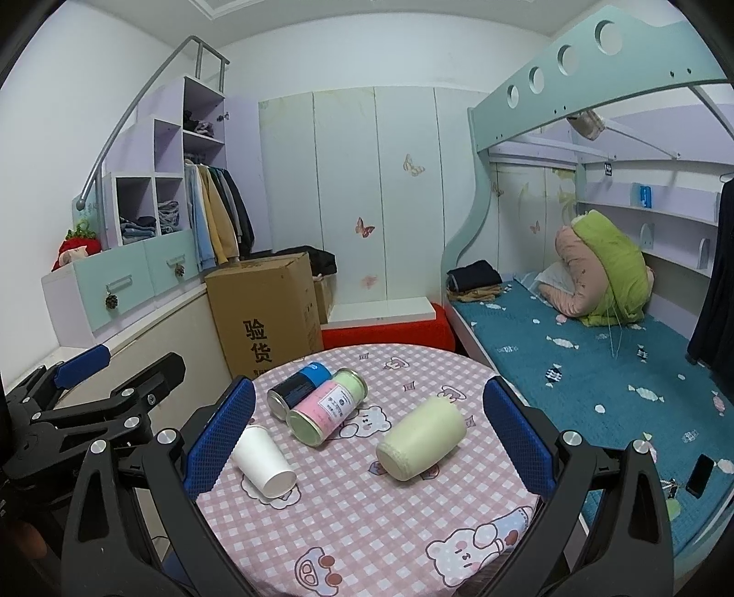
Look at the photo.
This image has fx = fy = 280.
**Question:** depth from camera for the white wardrobe @ column 367, row 193
**Answer:** around 169 centimeters

**Question:** From the camera, how far is the round table @ column 367, row 519?
**Answer:** around 26 centimeters

**Question:** Need the farther of the red box @ column 390, row 333 and the tall cardboard box @ column 266, row 312 from the camera.
**Answer:** the red box

**Question:** how far away is the round table @ column 367, row 519 from the red box @ column 390, row 333
**Answer:** around 132 centimeters

**Question:** Which of the point at column 214, row 191 and the point at column 469, row 487 is the camera farther from?
**Answer:** the point at column 214, row 191

**Question:** Please report the distance between the lens and the point at column 320, row 292.
**Answer:** around 155 centimeters

**Question:** Which would the camera see as farther away: the point at column 288, row 313 or the point at column 393, row 278?
**Answer:** the point at column 393, row 278

**Question:** What depth would a depth sensor at the camera report for the point at column 571, row 298?
**Answer:** around 122 centimeters

